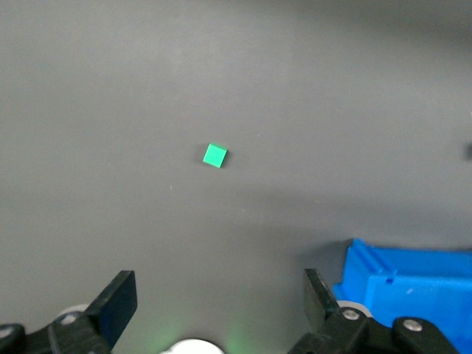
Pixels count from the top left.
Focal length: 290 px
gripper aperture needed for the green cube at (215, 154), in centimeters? 3.5 centimeters.
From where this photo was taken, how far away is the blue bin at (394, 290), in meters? 0.640 meters.
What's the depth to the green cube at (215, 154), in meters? 0.549 meters.
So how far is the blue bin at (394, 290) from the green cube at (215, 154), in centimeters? 50.5 centimeters.
